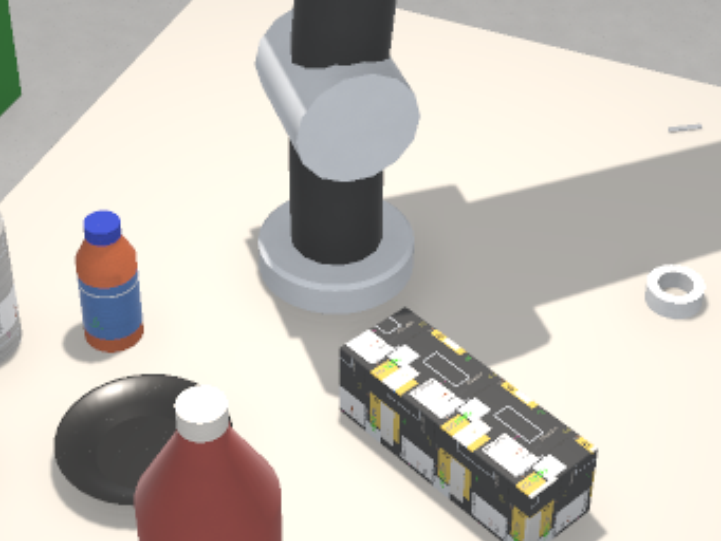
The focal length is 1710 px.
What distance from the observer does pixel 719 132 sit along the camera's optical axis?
5.579 ft

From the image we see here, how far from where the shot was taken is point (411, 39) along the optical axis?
1.820 m

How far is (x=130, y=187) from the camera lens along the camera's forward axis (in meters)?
1.628

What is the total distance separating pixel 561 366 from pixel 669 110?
0.396 m

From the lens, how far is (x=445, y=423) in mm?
1302

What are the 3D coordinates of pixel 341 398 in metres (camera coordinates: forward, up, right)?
(1.399, -0.104, -0.015)

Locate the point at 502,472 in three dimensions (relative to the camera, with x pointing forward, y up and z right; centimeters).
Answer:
(126.5, -14.9, 10.5)

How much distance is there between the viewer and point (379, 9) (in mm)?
1332

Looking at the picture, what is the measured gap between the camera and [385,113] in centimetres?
137.6

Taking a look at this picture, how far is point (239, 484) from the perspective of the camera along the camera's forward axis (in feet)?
3.295

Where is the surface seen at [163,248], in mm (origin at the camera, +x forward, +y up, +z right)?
(1562, 20, -179)

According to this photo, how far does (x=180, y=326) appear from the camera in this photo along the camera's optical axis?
148.5 centimetres

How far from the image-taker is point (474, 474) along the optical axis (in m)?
1.293
